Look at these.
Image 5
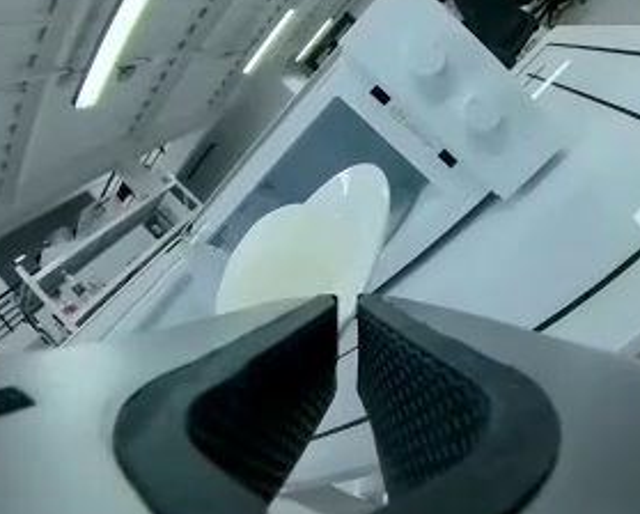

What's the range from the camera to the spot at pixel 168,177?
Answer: 394 cm
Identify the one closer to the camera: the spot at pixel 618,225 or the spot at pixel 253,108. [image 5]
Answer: The spot at pixel 618,225
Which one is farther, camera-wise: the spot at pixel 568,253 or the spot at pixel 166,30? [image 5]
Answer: The spot at pixel 166,30
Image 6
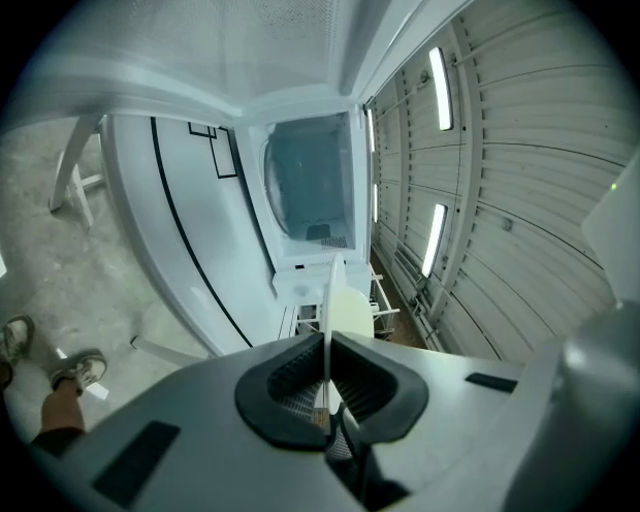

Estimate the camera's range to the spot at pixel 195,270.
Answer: 17 cm
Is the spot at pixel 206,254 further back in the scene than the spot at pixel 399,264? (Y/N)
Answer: N
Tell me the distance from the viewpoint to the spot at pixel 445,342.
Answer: 223 cm
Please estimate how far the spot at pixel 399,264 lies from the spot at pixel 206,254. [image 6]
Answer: 410 cm
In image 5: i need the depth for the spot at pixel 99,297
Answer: 271 cm
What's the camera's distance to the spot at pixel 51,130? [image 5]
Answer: 267 cm
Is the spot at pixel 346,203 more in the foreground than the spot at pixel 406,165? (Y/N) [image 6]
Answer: Y
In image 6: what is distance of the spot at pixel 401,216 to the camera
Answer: 355 cm
